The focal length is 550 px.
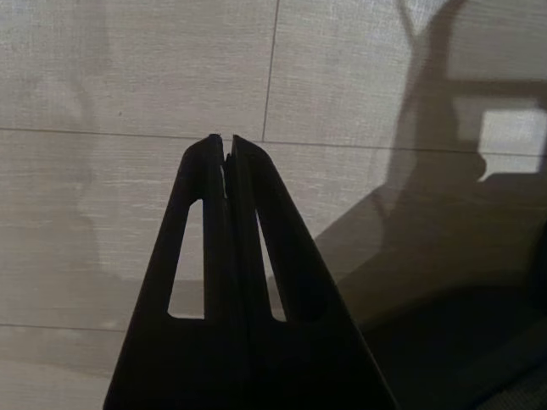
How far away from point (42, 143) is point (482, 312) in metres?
0.408

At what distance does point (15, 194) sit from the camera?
0.440 metres

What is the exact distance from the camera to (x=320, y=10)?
41.2 cm

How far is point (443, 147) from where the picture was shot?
1.562 feet

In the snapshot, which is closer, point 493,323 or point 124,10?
point 124,10

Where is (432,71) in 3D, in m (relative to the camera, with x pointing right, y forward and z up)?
(0.119, 0.446, 0.104)

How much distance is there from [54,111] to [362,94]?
9.58 inches

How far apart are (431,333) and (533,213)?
13.4 cm

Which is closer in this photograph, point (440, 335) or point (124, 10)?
point (124, 10)

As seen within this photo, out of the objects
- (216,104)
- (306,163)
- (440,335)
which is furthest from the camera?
(440,335)

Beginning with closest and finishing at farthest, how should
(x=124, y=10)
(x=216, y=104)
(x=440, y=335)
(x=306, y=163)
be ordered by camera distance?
1. (x=124, y=10)
2. (x=216, y=104)
3. (x=306, y=163)
4. (x=440, y=335)

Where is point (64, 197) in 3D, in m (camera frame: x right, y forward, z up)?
(-0.178, 0.448, 0.006)

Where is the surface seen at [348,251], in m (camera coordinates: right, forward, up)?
(0.063, 0.507, -0.040)

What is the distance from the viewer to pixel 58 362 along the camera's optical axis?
52.3cm

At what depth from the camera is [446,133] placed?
0.470 m

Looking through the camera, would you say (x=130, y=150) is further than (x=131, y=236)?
No

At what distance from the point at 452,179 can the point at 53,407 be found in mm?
441

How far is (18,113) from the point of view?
41.1 cm

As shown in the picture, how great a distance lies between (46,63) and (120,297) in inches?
8.75

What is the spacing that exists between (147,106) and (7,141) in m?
0.120

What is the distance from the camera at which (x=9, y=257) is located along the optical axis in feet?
1.526

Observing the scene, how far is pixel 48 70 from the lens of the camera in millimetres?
400

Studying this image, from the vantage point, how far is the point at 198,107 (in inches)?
16.96
